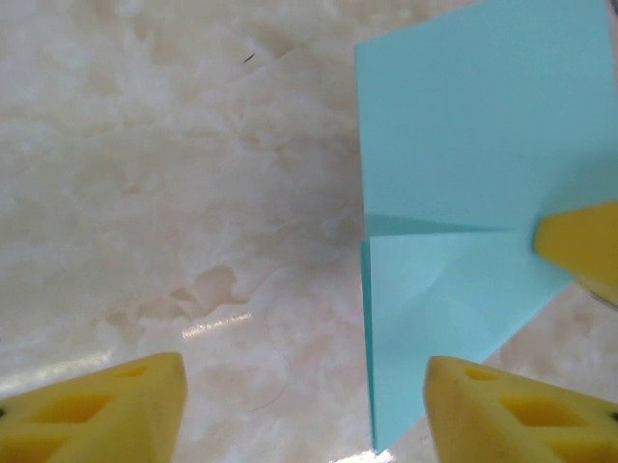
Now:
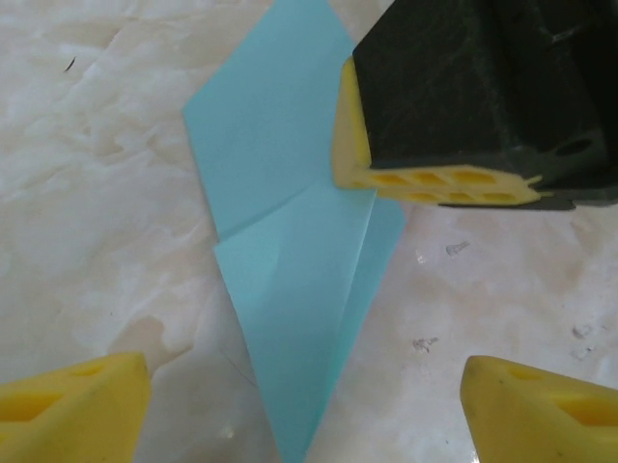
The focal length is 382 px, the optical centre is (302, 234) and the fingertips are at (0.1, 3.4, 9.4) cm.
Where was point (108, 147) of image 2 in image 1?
[249, 135]
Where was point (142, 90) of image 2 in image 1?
[289, 106]
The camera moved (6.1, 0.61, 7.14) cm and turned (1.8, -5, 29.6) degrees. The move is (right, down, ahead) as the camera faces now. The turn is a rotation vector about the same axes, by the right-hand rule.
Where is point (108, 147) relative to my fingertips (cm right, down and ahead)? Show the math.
In image 1: (249, 135)
Lens distortion: small
Corrected for the turn = (249, 135) rotated by (-1.8, 5, -29.6) degrees = (243, 178)
Disparity in x = 243 − 108 = 135 px
Pixels from centre = 243 − 302 = -59 px
Depth = (focal length × move right − pixels from centre × move ahead) / disparity = (382 × 6.1 − (-59) × 7.14) / 135 = (2330.2 − (-421.26)) / 135 = 2751.46 / 135 = 20.4 cm
Right of the camera = (x − centre x) × depth / focal length = (108 − 302) × 20.4 / 382 = -10.4 cm
Down from the camera = (y − centre y) × depth / focal length = (147 − 234) × 20.4 / 382 = -4.6 cm
Offset = (right, down, depth) − fingertips = (-10.4, -4.6, 20.4) − (0.1, 3.4, 9.4) = (-10.5, -8.0, 11.0) cm
Would closing now pinch that exact spot? no
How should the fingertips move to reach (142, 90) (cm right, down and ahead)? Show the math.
In image 1: (289, 106)
Lens distortion: small
Corrected for the turn = (289, 106) rotated by (-1.8, 5, -29.6) degrees = (263, 134)
Disparity in x = 263 − 142 = 121 px
Pixels from centre = 263 − 302 = -39 px
Depth = (focal length × move right − pixels from centre × move ahead) / disparity = (382 × 6.1 − (-39) × 7.14) / 121 = (2330.2 − (-278.46)) / 121 = 2608.66 / 121 = 21.6 cm
Right of the camera ≈ -9.2 cm
Down from the camera ≈ -8.3 cm
Offset = (right, down, depth) − fingertips = (-9.2, -8.3, 21.6) − (0.1, 3.4, 9.4) = (-9.3, -11.7, 12.2) cm
Would closing now pinch that exact spot? no
